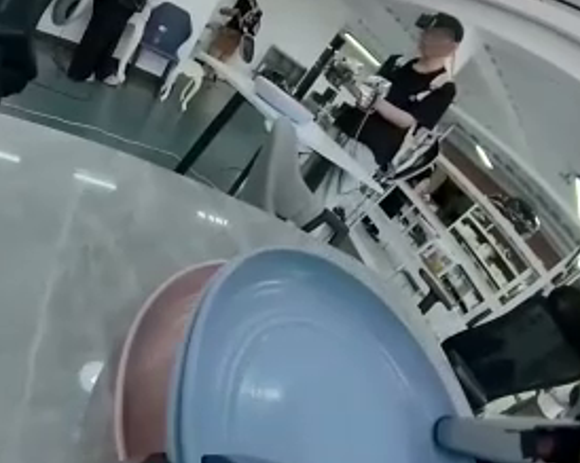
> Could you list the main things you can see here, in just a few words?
Plates, a table, chairs, shelves, people
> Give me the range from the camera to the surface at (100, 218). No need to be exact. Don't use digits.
Twenty-three centimetres.
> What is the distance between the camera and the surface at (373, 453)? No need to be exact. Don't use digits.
Sixteen centimetres.
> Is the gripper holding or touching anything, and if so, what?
It seems to be touching the edge of the blue plate.
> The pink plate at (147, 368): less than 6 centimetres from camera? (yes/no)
No.
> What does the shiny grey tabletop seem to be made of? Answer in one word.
Marble
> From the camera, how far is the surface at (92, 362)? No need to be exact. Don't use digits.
Fourteen centimetres.
